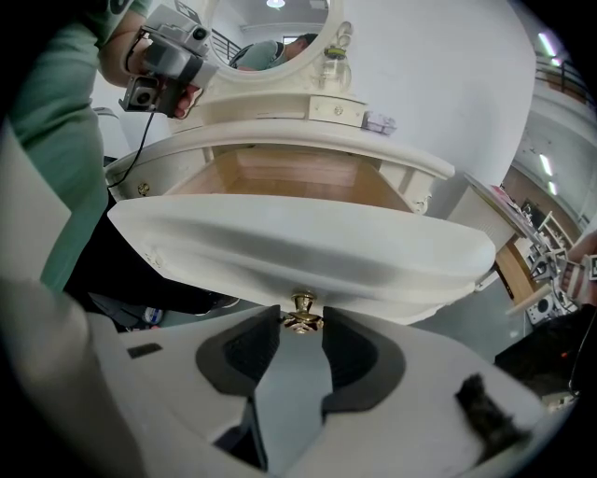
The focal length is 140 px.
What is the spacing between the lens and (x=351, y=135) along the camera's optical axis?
16.9 cm

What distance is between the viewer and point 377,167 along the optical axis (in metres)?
0.24

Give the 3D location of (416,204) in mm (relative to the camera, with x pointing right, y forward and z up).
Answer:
(257, 258, 77)

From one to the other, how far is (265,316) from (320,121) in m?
0.51

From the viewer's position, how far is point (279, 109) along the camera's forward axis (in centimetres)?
39.6

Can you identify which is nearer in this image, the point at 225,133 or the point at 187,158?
the point at 225,133

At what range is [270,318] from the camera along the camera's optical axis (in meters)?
0.09

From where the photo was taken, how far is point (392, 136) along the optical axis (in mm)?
366

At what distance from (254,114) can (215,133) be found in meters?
0.36

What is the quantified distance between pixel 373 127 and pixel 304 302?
0.53 meters

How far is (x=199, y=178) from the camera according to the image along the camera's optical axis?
19.1cm

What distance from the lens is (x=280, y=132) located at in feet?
0.58

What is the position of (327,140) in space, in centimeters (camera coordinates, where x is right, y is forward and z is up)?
(3.9, 17.5, 14.1)

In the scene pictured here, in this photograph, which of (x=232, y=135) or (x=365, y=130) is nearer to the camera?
(x=232, y=135)

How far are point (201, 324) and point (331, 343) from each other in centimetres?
9.0

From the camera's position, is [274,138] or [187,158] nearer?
[274,138]

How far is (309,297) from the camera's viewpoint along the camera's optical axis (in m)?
0.10

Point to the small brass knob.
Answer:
(301,314)
